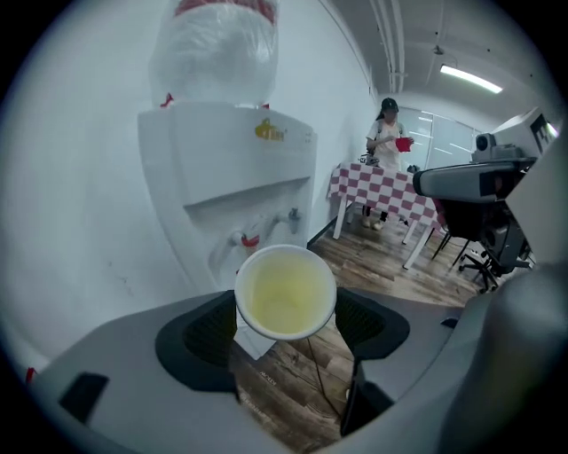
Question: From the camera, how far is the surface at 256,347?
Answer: 38.0 centimeters.

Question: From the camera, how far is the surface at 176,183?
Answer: 9.6 centimeters.

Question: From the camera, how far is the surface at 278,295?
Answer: 8.9 centimeters.

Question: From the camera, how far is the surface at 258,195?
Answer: 20.7 centimeters.

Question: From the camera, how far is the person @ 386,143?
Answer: 104.6 centimeters.

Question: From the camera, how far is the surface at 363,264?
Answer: 100.5 centimeters.

